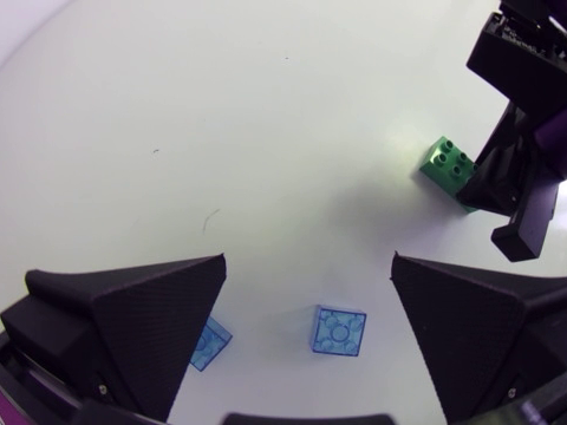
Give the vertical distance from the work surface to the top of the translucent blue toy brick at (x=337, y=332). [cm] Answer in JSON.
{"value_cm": 2.1}
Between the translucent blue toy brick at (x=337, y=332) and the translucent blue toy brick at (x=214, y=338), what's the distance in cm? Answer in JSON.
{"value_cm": 7.9}
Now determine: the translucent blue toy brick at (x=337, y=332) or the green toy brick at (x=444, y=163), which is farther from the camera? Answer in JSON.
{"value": "green toy brick"}
